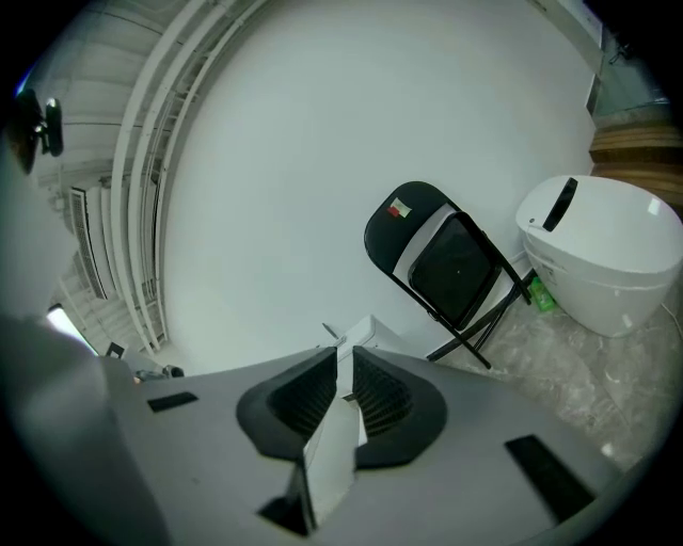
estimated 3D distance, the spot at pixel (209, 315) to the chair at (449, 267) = 199.4 cm
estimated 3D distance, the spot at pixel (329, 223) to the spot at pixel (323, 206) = 9.0 cm
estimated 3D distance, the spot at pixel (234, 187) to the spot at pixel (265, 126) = 40.8 cm
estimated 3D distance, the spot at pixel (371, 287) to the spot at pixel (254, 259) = 75.8 cm
